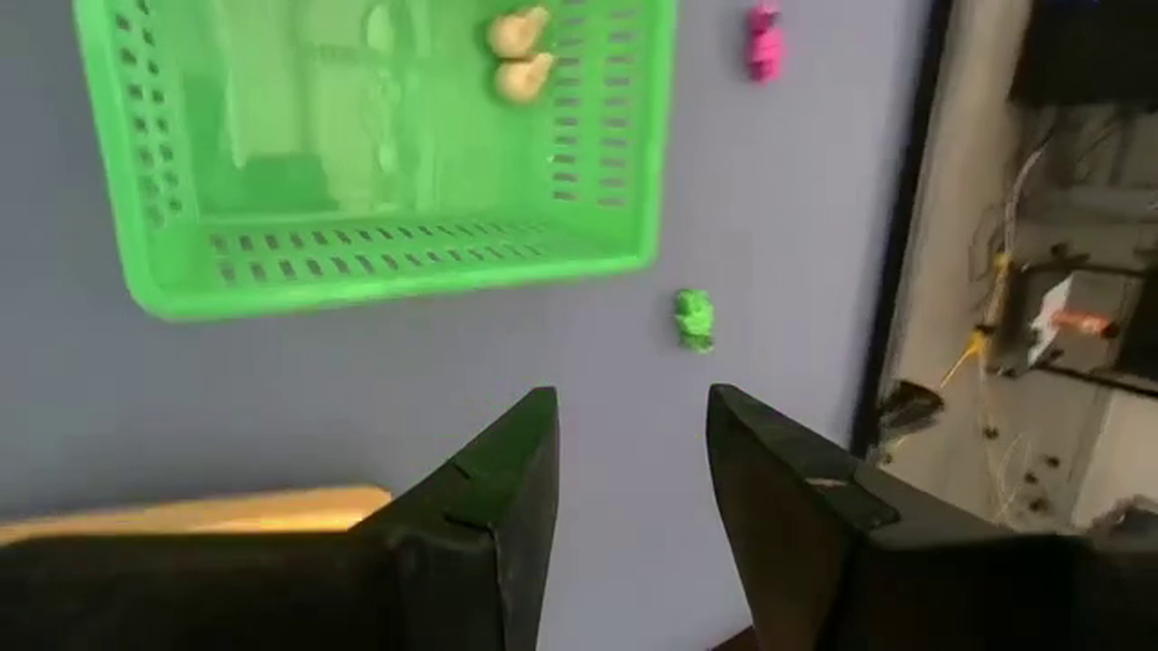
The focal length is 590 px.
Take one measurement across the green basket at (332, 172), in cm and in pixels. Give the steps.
Real size ~ 15.2 cm
Edge pixels: (104, 160), (661, 160)
Apparent size = 661 - 104 = 557 px
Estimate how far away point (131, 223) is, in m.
0.123
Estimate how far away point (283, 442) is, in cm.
20.9
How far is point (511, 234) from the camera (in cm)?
21.2
